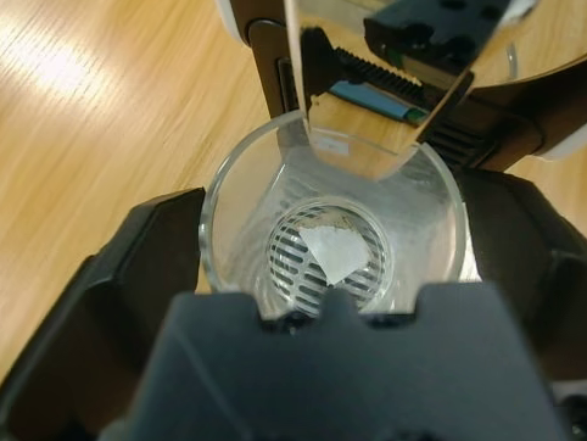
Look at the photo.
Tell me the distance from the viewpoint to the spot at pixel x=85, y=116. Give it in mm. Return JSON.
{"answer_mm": 233}
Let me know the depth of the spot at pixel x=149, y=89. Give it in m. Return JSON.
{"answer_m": 0.236}
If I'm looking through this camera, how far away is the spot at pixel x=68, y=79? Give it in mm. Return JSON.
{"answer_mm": 240}
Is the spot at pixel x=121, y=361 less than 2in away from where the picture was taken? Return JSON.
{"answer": false}
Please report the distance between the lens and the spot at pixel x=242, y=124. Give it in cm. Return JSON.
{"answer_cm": 22.6}
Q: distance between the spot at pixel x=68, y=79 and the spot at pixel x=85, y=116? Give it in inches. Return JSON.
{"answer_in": 1.2}
